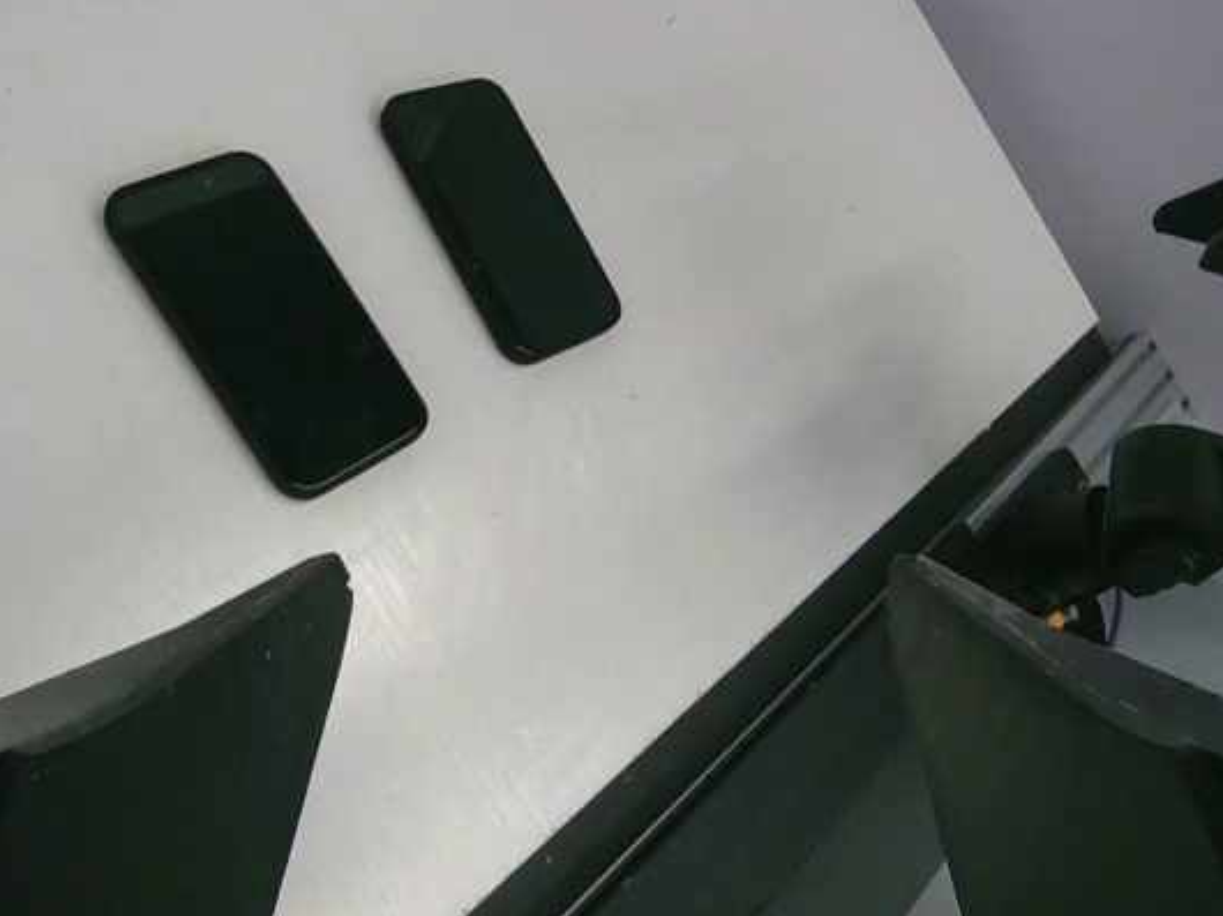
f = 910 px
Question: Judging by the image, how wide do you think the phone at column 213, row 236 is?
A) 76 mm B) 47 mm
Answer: A) 76 mm

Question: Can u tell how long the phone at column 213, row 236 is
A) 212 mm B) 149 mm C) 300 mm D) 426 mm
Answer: B) 149 mm

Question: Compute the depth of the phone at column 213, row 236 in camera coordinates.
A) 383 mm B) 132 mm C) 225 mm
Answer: A) 383 mm

